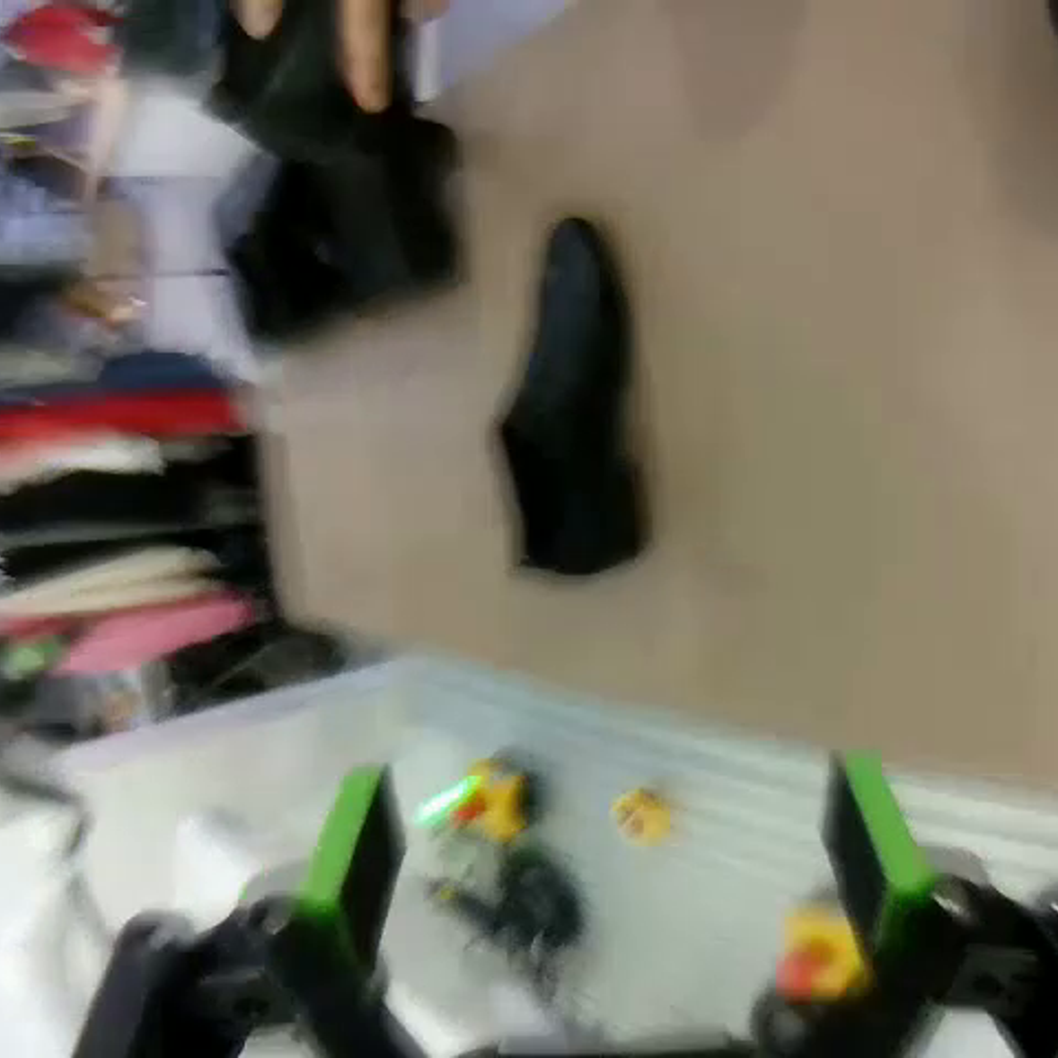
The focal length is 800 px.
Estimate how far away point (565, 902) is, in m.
0.971
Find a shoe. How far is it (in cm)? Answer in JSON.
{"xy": [571, 395], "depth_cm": 54.5}
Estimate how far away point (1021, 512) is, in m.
0.399
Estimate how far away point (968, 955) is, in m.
0.087
